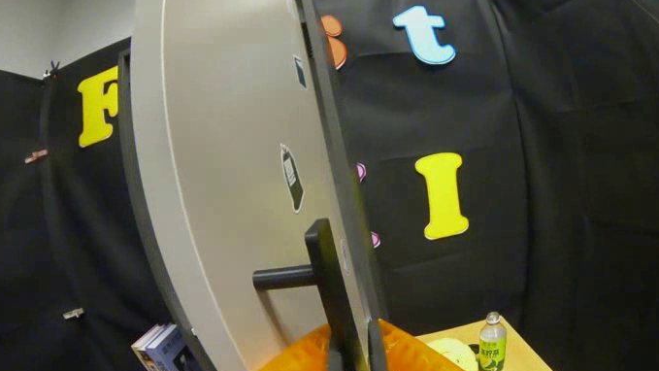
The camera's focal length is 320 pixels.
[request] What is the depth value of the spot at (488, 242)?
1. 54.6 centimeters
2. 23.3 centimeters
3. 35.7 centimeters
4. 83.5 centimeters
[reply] 4. 83.5 centimeters
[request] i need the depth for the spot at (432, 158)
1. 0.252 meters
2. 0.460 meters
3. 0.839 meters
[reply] 3. 0.839 meters
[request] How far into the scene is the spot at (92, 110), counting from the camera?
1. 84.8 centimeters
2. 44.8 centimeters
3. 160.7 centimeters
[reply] 1. 84.8 centimeters
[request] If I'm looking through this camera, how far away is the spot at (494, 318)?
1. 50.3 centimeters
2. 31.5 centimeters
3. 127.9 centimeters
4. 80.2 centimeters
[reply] 1. 50.3 centimeters
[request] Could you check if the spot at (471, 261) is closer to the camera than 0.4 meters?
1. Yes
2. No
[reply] 2. No
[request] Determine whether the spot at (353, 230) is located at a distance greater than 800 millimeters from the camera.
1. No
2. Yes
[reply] 1. No
